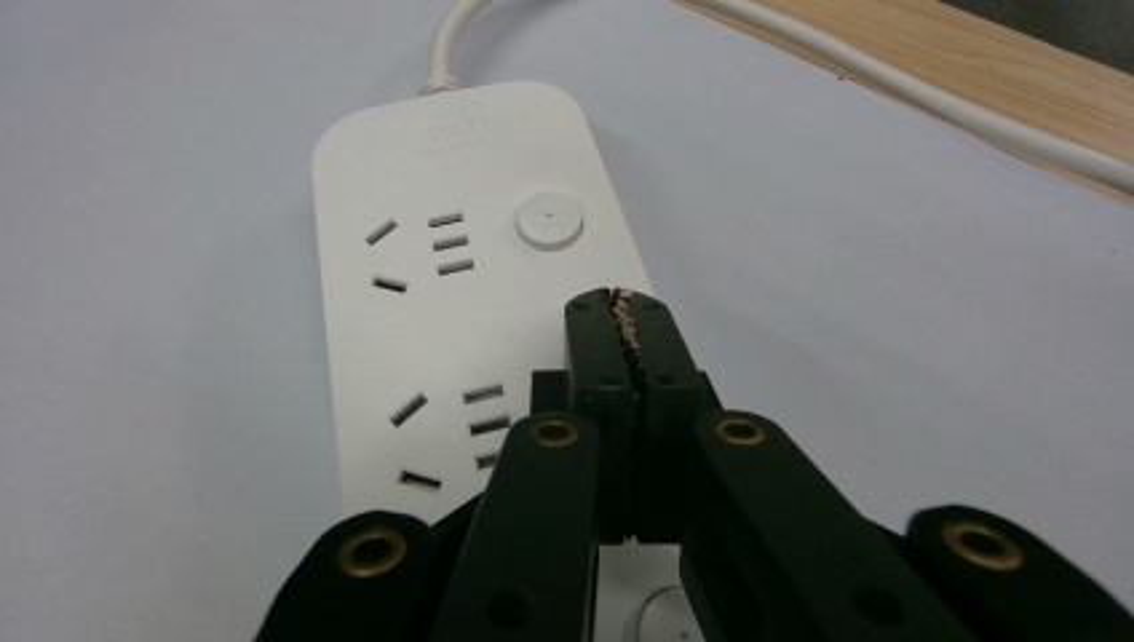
the round button at (x=549, y=218) real width: 1.4 cm
